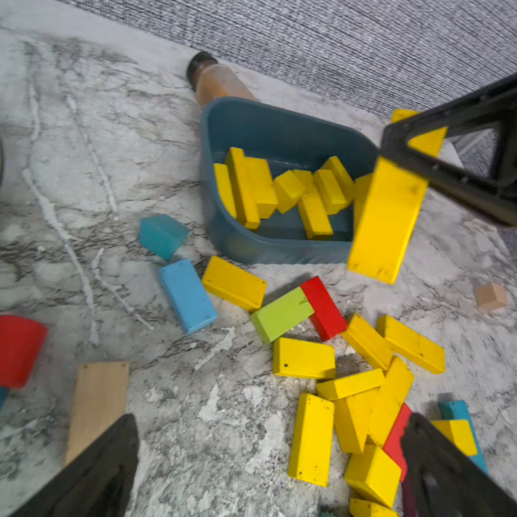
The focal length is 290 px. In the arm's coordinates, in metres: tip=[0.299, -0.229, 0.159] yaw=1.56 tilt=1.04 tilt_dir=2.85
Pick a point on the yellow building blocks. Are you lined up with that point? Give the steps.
Yellow building blocks: pixel (248, 187)
Where the gripper would land if lowered straight down: (179, 432)
Gap right in the picture ≈ 0.034 m
Gap up in the picture ≈ 0.203 m
Picture right, in the arm's axes = (cos(yaw), sin(yaw)) = (cos(1.56), sin(1.56)) = (0.011, 1.000)
Picture up, in the arm's axes = (-sin(yaw), cos(yaw)) = (-1.000, 0.011)
Move = gap right × picture right + gap up × picture up = 0.034 × (0.011, 1.000) + 0.203 × (-1.000, 0.011) = (-0.203, 0.036) m
New position = tip + move = (0.299, -0.229) + (-0.203, 0.036) = (0.096, -0.193) m
Length of the move = √((-0.203)² + 0.036²) = 0.206 m
Lined up (within 0.02 m)? 0.206 ≥ 0.02, so no
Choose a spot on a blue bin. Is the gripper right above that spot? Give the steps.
Blue bin: pixel (291, 129)
Where the gripper would land if lowered straight down: (179, 432)
Gap right in the picture ≈ 0.079 m
Gap up in the picture ≈ 0.293 m
Picture right, in the arm's axes = (cos(yaw), sin(yaw)) = (cos(1.56), sin(1.56)) = (0.011, 1.000)
Picture up, in the arm's axes = (-sin(yaw), cos(yaw)) = (-1.000, 0.011)
Move = gap right × picture right + gap up × picture up = 0.079 × (0.011, 1.000) + 0.293 × (-1.000, 0.011) = (-0.292, 0.082) m
New position = tip + move = (0.299, -0.229) + (-0.292, 0.082) = (0.007, -0.147) m
Length of the move = √((-0.292)² + 0.082²) = 0.303 m
Lined up (within 0.02 m)? 0.303 ≥ 0.02, so no
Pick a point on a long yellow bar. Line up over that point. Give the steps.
Long yellow bar: pixel (387, 219)
Where the gripper would land if lowered straight down: (179, 432)
Gap right in the picture ≈ 0.085 m
Gap up in the picture ≈ 0.108 m
Picture right, in the arm's axes = (cos(yaw), sin(yaw)) = (cos(1.56), sin(1.56)) = (0.011, 1.000)
Picture up, in the arm's axes = (-sin(yaw), cos(yaw)) = (-1.000, 0.011)
Move = gap right × picture right + gap up × picture up = 0.085 × (0.011, 1.000) + 0.108 × (-1.000, 0.011) = (-0.107, 0.086) m
New position = tip + move = (0.299, -0.229) + (-0.107, 0.086) = (0.192, -0.143) m
Length of the move = √((-0.107)² + 0.086²) = 0.137 m
Lined up before the move (within 0.02 m)? 0.137 ≥ 0.02, so no
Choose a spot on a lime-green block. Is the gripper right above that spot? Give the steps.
Lime-green block: pixel (280, 314)
Where the gripper would land if lowered straight down: (179, 432)
Gap right in the picture ≈ 0.077 m
Gap up in the picture ≈ 0.091 m
Picture right, in the arm's axes = (cos(yaw), sin(yaw)) = (cos(1.56), sin(1.56)) = (0.011, 1.000)
Picture up, in the arm's axes = (-sin(yaw), cos(yaw)) = (-1.000, 0.011)
Move = gap right × picture right + gap up × picture up = 0.077 × (0.011, 1.000) + 0.091 × (-1.000, 0.011) = (-0.090, 0.078) m
New position = tip + move = (0.299, -0.229) + (-0.090, 0.078) = (0.209, -0.151) m
Length of the move = √((-0.090)² + 0.078²) = 0.119 m
Lined up (within 0.02 m)? 0.119 ≥ 0.02, so no
